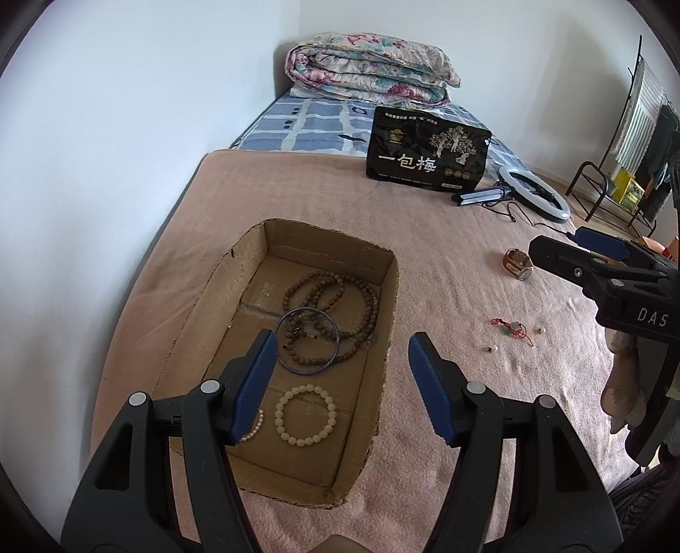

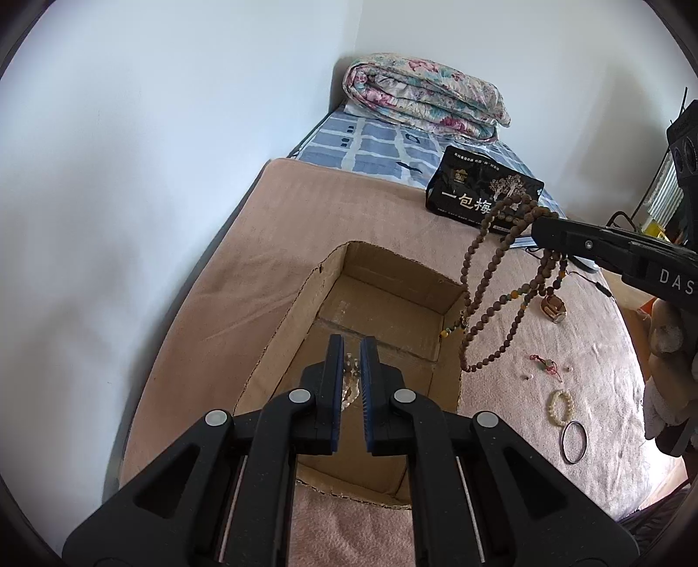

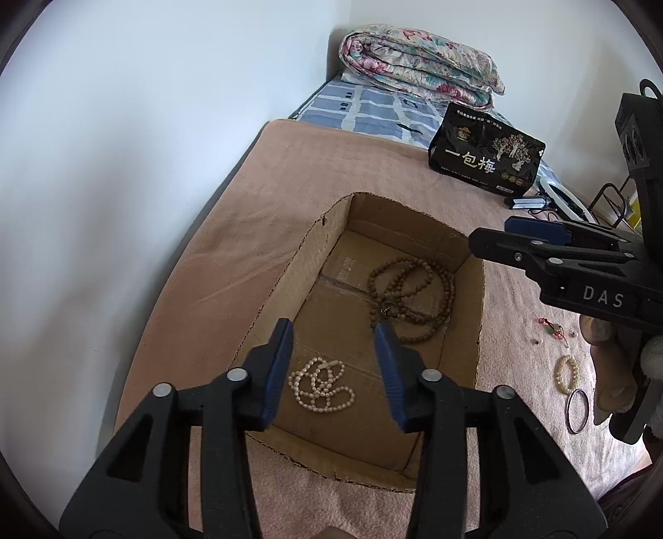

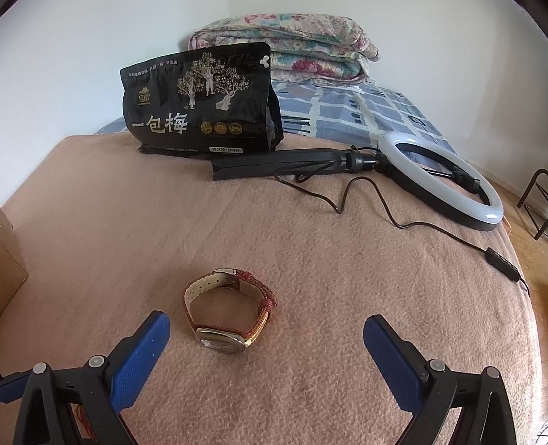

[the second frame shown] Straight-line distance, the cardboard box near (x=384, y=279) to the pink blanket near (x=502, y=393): 0.22 m.
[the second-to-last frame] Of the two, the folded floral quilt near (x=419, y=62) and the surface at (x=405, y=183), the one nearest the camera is the surface at (x=405, y=183).
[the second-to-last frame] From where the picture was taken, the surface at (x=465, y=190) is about 0.44 m away.
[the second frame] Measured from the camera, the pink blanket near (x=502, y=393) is 0.29 m away.
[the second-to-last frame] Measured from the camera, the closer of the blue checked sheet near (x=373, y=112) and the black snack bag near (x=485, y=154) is the black snack bag.
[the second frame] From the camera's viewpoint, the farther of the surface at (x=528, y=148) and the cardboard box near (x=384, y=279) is the surface at (x=528, y=148).
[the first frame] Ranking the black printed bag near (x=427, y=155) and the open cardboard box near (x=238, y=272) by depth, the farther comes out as the black printed bag.
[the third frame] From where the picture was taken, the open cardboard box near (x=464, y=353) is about 0.20 m away.
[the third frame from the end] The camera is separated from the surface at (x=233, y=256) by 0.36 m.
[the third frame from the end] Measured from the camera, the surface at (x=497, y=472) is 0.04 m away.
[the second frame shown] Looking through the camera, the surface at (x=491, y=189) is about 0.47 m away.
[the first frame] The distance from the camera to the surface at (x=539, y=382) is 0.25 m.
